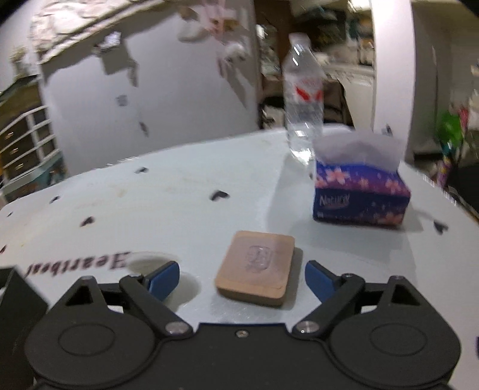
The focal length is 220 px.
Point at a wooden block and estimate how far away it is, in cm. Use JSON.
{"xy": [253, 272], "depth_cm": 18.9}
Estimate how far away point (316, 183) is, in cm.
22.8
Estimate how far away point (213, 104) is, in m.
0.984
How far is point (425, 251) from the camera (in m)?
0.187
